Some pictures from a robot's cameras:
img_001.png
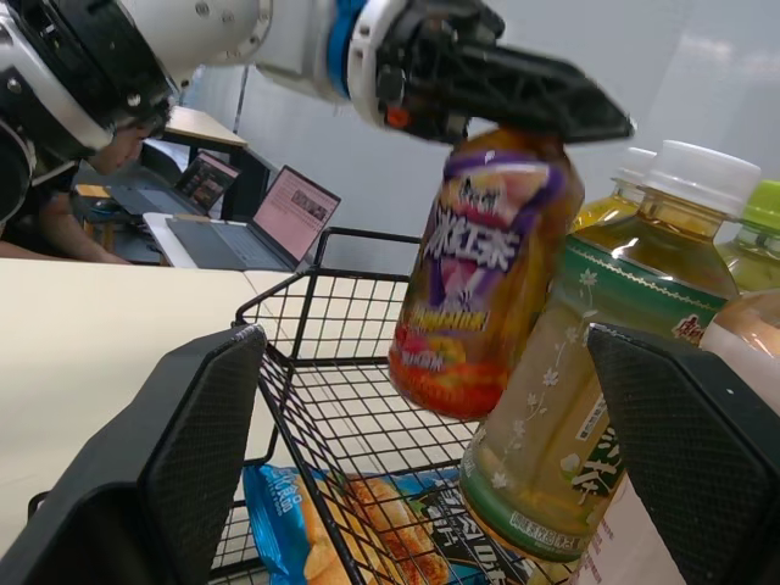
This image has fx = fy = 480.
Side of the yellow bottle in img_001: right.
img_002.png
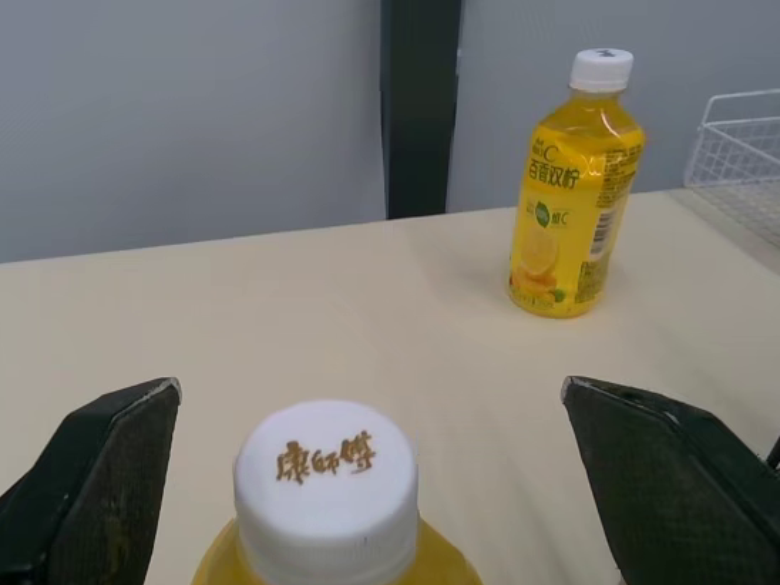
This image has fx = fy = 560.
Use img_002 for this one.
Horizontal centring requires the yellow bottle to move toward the left.
